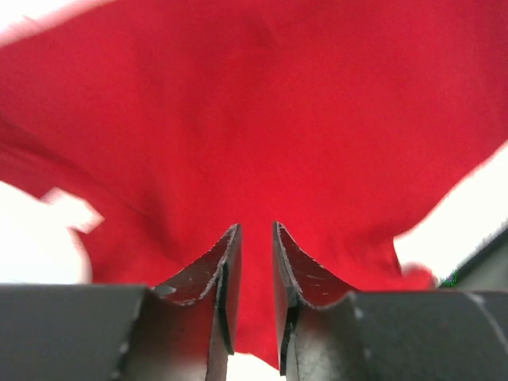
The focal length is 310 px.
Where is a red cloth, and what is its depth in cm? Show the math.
Pixel: (329, 118)
Edge pixels: (10, 182), (455, 182)
Span in the image = 455 − 10 = 445 px
Physical span ≈ 44.7 cm
Distance = focal length × physical span / span in the image = 310 × 44.7 / 445 = 31.1 cm
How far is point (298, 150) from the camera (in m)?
0.31
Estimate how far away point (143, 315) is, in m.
0.03
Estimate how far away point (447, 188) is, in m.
0.36
